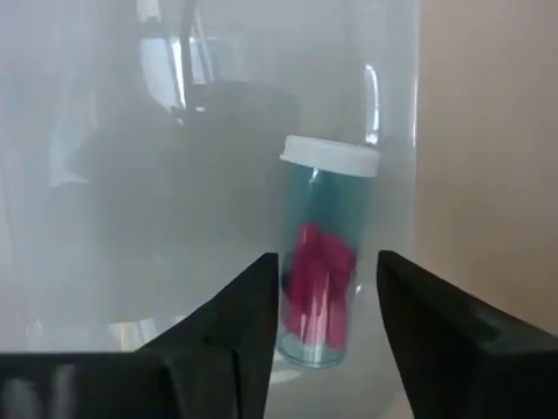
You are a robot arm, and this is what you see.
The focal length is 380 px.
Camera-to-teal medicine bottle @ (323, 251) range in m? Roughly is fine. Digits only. 0.11
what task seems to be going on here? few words picking up a small bottle
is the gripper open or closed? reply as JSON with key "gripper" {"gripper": "open"}
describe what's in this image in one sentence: Two black gripper fingers are spread around a small clear teal bottle with a white cap and pinkish-red contents, lying on a shiny, pale grey surface with a tan area to the right.
